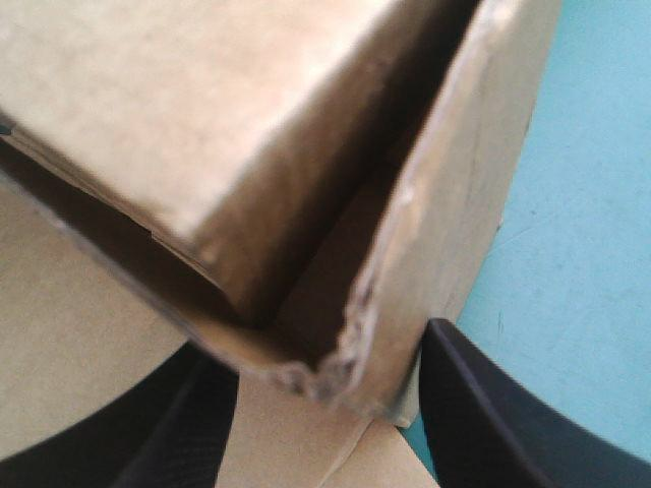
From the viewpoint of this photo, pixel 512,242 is 23.2 cm away.
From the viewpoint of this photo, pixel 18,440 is 23.6 cm away.
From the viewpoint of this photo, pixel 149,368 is 23.9 cm away.
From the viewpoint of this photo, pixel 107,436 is 7.0 cm away.
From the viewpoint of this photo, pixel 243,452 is 21.8 cm away.
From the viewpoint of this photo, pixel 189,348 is 9.9 cm away.
